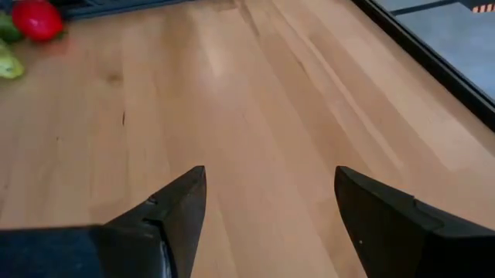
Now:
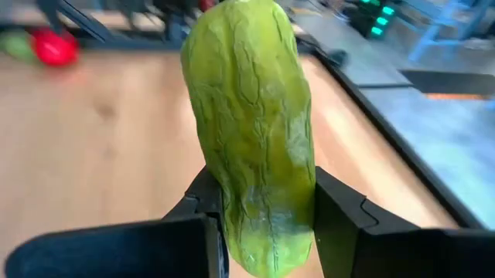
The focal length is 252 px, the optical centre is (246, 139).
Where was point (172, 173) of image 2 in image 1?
[186, 128]
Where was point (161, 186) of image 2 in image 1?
[176, 142]
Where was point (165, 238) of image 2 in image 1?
on the gripper
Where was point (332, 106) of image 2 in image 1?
[352, 32]
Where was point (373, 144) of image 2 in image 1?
[403, 67]
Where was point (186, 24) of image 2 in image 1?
out of view
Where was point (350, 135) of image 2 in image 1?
[376, 61]
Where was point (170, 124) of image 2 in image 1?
[177, 79]
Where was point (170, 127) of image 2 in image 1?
[177, 83]
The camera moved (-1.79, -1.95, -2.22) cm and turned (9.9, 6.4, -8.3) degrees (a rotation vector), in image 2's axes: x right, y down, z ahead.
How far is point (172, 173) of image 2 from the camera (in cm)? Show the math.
Same point in image 1: (186, 128)
Lens distortion: small
Without the rotation = (186, 128) rotated by (-9.9, -6.4, 8.3) degrees = (154, 161)
Disparity in x = 154 - 172 = -18 px
Pixels from centre = 154 - 246 = -92 px
Depth = (focal length · move right - pixels from centre · move ahead) / disparity = (252 · (-1.79) - (-92) · (-2.22)) / (-18) = (-451.08 - 204.24) / (-18) = -655.32 / (-18) = 36.4 cm
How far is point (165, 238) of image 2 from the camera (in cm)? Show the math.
Same point in image 1: it moves with the camera, so can't triangulate
Estimated depth ≈ 3.7 cm
